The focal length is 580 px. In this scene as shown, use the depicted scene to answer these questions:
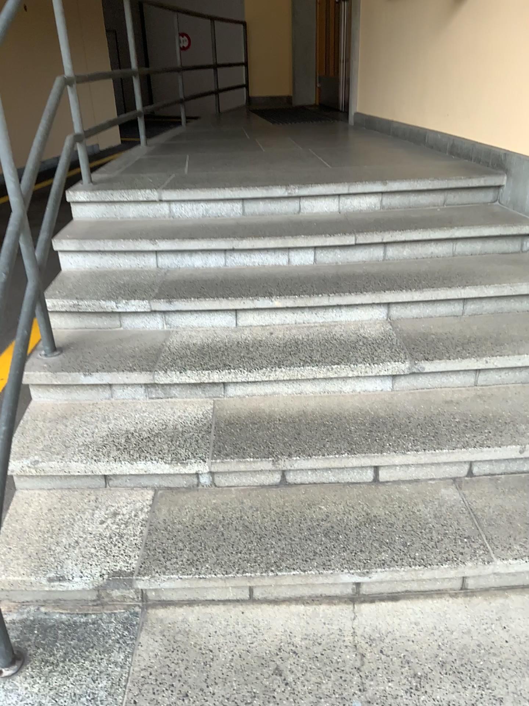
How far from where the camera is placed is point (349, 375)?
6.88 feet

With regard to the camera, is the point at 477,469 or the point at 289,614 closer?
the point at 289,614

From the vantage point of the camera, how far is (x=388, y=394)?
82.7 inches

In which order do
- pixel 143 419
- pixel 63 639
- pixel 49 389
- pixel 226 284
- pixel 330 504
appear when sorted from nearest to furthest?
pixel 63 639
pixel 330 504
pixel 143 419
pixel 49 389
pixel 226 284

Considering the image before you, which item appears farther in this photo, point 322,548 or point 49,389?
point 49,389

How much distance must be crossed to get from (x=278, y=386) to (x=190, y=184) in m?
1.24

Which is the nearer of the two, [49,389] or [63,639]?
[63,639]

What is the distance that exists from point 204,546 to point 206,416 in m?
0.47

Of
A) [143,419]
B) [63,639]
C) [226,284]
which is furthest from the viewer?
[226,284]

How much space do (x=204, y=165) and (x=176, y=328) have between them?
134 centimetres

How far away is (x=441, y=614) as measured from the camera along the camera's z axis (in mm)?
1605

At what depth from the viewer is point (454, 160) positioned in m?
3.17

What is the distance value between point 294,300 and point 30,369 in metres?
1.03

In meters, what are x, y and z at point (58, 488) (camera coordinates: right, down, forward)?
(-0.67, 0.46, 1.90)

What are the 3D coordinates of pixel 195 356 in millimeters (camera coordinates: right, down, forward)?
(-251, 39, 2168)

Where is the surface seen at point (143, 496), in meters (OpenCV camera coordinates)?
(-0.38, 0.48, 1.88)

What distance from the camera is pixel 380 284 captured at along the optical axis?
2.40 meters

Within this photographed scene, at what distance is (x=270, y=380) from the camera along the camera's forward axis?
2.11 m

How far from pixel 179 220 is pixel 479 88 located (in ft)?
5.34

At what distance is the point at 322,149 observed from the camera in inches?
144

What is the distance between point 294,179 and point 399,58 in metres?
1.63

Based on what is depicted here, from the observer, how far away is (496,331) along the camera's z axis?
221cm

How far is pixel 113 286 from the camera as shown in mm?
2416
